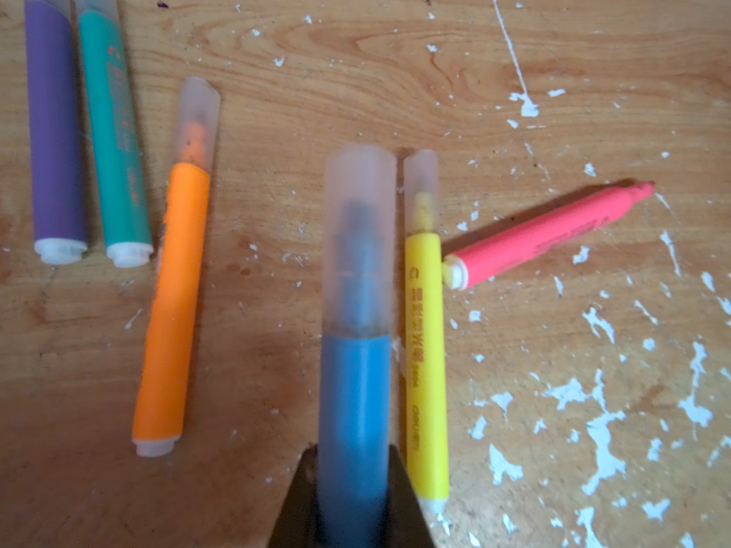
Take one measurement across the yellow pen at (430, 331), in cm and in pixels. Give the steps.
Real size ≈ 1.5 cm
Opposite edges: (406, 332), (443, 331)
Size in the image = √((443 - 406)² + (332 - 331)²) = 37 px
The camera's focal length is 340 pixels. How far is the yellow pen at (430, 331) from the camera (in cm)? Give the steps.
Distance from the camera = focal length × real size / size in the image = 340 × 1.5 / 37 = 13.8 cm
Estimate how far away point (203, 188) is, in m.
0.135
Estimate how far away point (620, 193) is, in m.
0.163
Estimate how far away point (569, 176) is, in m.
0.174
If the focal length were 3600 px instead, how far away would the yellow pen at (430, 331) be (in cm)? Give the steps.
Distance from the camera = focal length × real size / size in the image = 3600 × 1.5 / 37 = 145.9 cm
